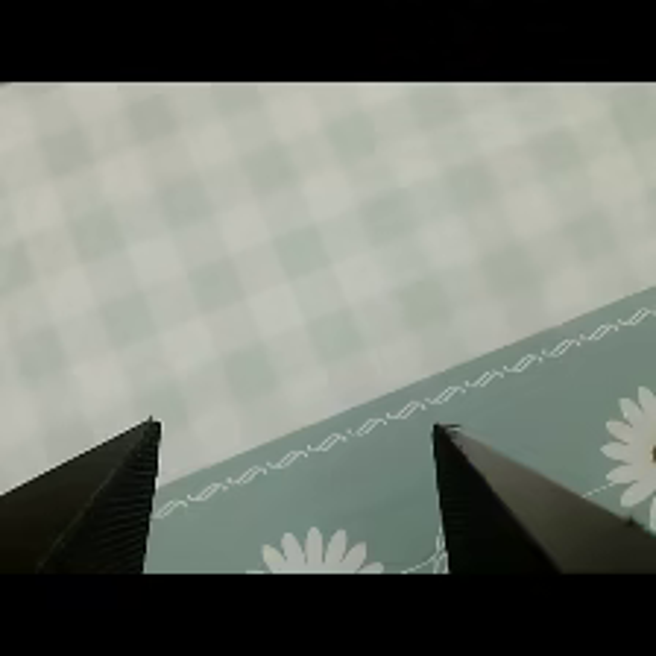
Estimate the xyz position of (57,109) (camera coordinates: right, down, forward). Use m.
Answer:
(-0.211, -0.196, 0.598)

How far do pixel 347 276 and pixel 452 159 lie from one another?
0.445 feet

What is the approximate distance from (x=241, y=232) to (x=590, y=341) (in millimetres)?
303

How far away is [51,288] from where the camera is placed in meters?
0.58

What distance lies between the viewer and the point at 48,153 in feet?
1.95

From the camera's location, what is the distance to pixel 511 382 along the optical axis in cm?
57.6

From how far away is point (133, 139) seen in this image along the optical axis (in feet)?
1.96

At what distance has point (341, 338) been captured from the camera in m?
0.58

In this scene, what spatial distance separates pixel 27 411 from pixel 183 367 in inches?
5.08

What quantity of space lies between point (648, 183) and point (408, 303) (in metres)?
0.23

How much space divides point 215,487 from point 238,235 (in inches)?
8.16

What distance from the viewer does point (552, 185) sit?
0.60 m

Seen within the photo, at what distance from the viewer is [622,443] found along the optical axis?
0.57 meters

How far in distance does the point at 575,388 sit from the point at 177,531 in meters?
0.34

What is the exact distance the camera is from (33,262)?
23.00 inches

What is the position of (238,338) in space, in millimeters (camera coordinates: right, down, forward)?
(-55, -1, 578)

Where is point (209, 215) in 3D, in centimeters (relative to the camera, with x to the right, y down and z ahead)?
(-8.0, -10.4, 59.0)

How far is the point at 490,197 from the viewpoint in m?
0.59
